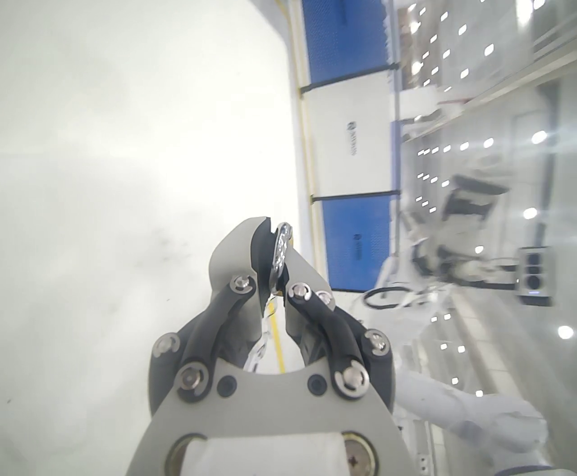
distance from camera to the blue panel at (359, 241) (mm)	3041
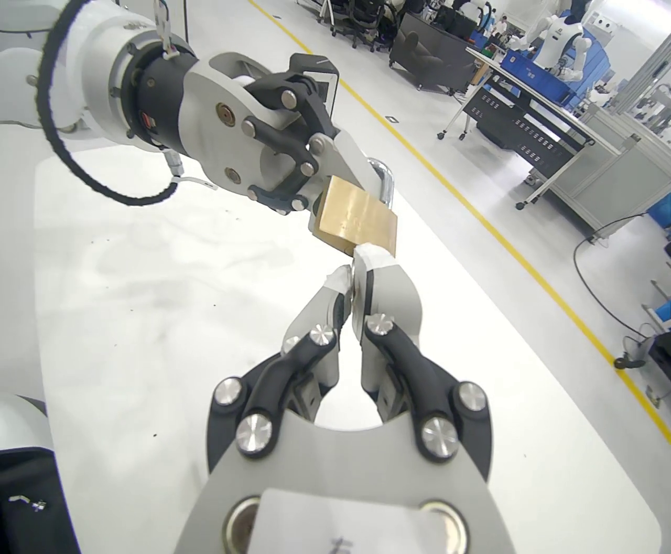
distance from camera to the bare tabletop at (156, 295) (mm)	295
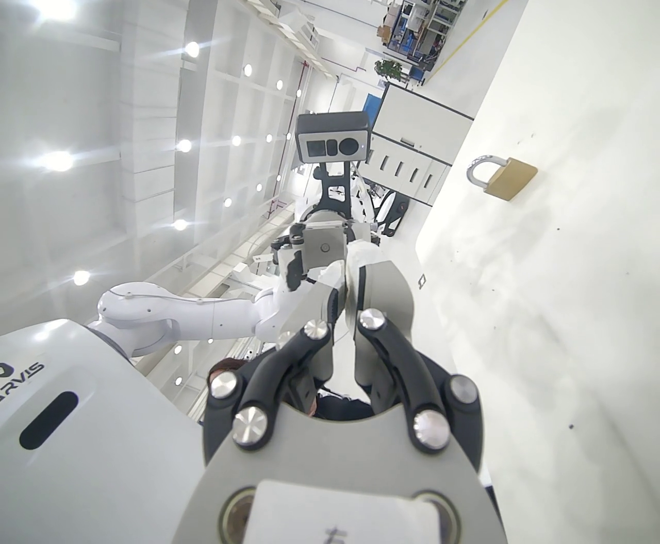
distance from camera to the point at (121, 482) (mm)	246
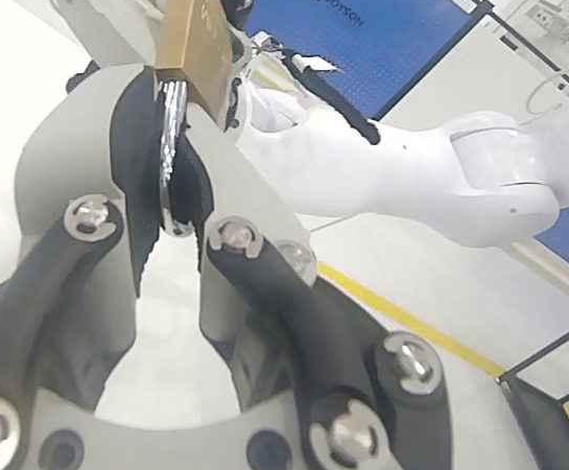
distance from camera to the point at (489, 281) (mm)	3406
